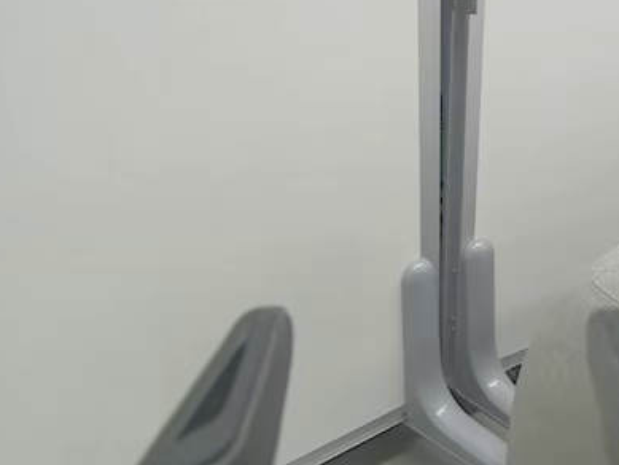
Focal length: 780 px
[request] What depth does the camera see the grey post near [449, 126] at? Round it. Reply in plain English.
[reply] Looks like 74 centimeters.
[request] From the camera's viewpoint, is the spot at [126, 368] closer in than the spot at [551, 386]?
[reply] nope
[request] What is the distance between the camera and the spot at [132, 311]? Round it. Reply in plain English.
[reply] Approximately 62 centimeters.
